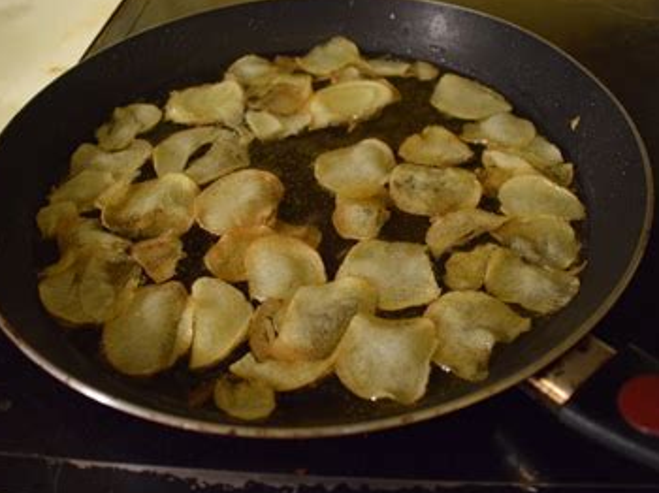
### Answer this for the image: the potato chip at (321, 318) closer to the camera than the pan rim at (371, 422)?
No

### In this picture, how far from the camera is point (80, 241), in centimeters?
49.1

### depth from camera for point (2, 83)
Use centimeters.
62.2

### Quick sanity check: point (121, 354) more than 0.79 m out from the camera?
No

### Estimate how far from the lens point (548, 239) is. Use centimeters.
48.1

